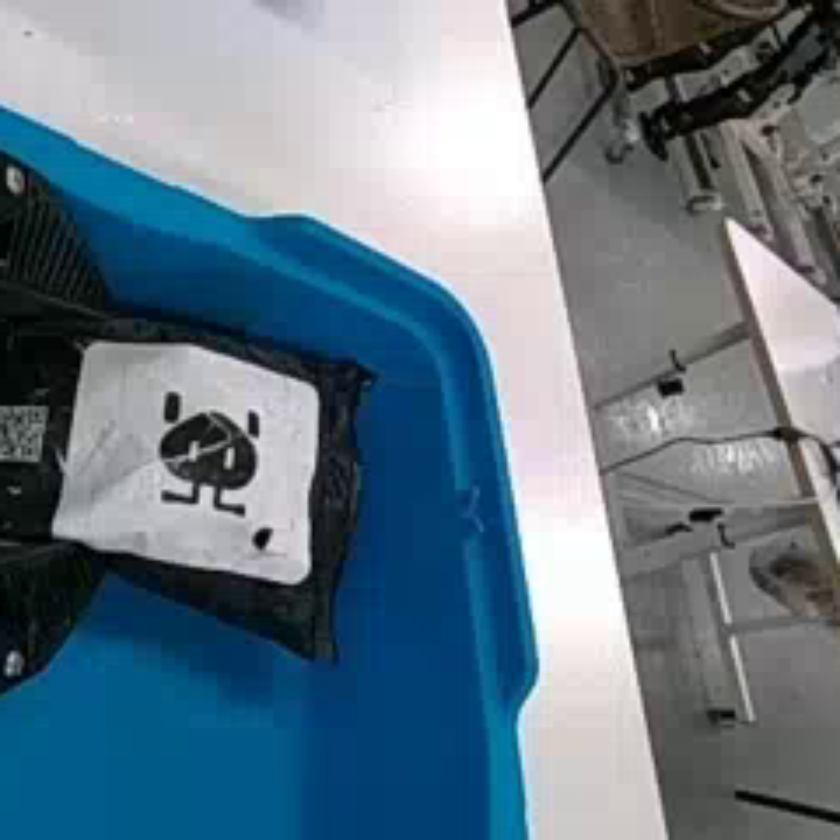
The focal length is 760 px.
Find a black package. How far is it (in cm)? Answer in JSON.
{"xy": [138, 439], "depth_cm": 17.1}
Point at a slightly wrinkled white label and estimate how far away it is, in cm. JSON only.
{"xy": [190, 460], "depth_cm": 17.5}
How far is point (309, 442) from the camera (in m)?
0.198
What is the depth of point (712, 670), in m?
1.958
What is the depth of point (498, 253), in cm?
42.9
